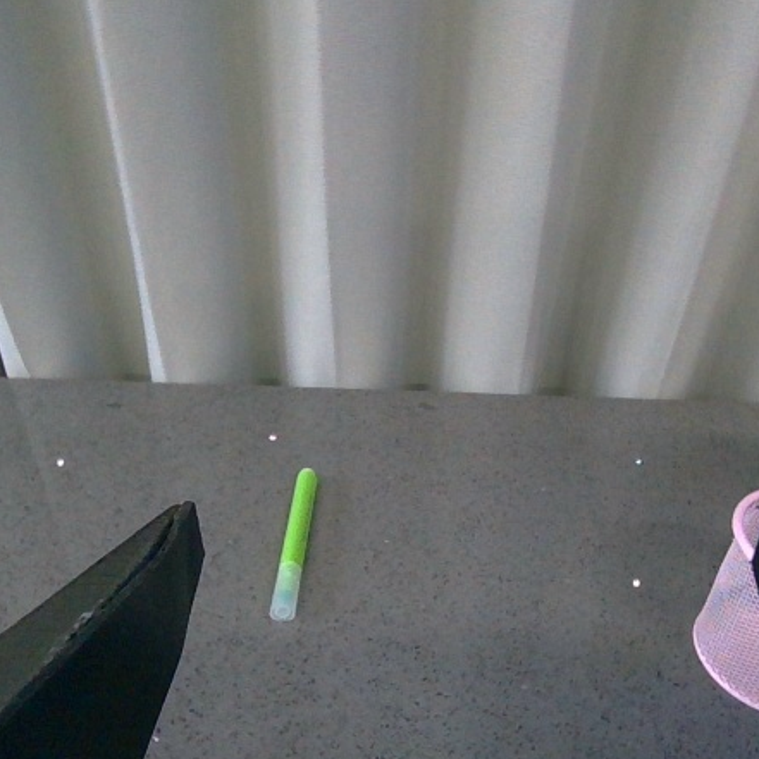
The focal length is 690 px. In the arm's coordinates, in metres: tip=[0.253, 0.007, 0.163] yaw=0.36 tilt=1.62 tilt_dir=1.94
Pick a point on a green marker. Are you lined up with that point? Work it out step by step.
Green marker: pixel (284, 598)
Spot straight below the gripper: below the picture
Offset right in the picture ≈ -0.081 m
Offset up in the picture ≈ 0.247 m
Picture right, in the arm's axes = (cos(yaw), sin(yaw)) = (cos(0.36), sin(0.36)) = (0.936, 0.352)
Picture up, in the arm's axes = (-sin(yaw), cos(yaw)) = (-0.352, 0.936)
Move = offset right × picture right + offset up × picture up = -0.081 × (0.936, 0.352) + 0.247 × (-0.352, 0.936) = (-0.163, 0.203) m
New position = tip + move = (0.253, 0.007) + (-0.163, 0.203) = (0.090, 0.210) m
Distance to move = √((-0.163)² + 0.203²) = 0.260 m
Lined up (within 0.02 m)? 0.260 ≥ 0.02, so no
